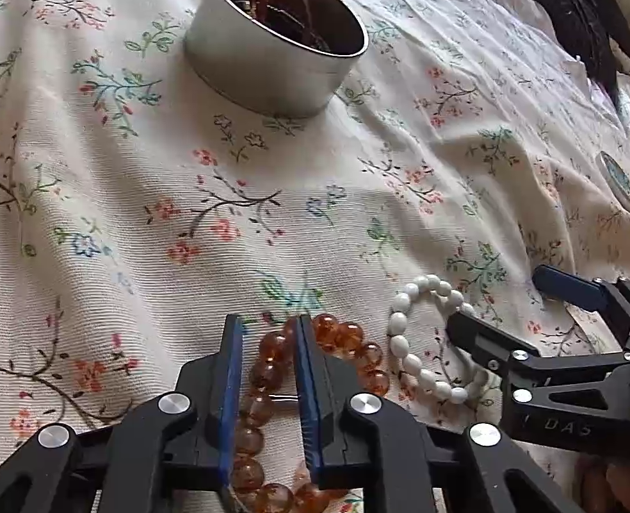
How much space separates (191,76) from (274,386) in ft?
0.517

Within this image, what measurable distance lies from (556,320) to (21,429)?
0.287 m

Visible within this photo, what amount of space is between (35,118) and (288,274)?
0.124 m

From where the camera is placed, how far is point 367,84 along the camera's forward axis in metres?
0.252

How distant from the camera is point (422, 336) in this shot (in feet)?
0.569

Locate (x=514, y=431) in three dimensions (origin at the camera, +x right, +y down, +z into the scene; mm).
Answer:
(77, 66, 125)

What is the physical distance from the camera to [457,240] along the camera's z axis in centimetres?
22.0

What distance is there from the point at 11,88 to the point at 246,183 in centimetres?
12.2

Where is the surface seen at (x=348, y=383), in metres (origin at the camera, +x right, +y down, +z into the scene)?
(0.008, 0.029, 0.088)

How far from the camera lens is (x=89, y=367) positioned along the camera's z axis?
98 mm

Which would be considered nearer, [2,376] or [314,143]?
[2,376]

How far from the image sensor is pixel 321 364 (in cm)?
9.3

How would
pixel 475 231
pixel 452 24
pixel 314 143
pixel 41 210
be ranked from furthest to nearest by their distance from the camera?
pixel 452 24 → pixel 475 231 → pixel 314 143 → pixel 41 210

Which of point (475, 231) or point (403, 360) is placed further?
point (475, 231)

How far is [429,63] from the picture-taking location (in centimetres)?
27.8

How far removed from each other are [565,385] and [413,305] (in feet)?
0.267

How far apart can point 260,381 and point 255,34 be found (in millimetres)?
150

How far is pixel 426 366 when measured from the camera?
0.167 metres

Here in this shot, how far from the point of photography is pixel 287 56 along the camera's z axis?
171 mm

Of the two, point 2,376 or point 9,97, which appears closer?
point 2,376

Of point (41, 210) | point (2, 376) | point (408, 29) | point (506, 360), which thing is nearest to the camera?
point (2, 376)

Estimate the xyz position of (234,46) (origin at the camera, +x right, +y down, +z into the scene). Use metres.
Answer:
(-0.037, -0.103, 0.171)

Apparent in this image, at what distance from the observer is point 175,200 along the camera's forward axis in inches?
5.72
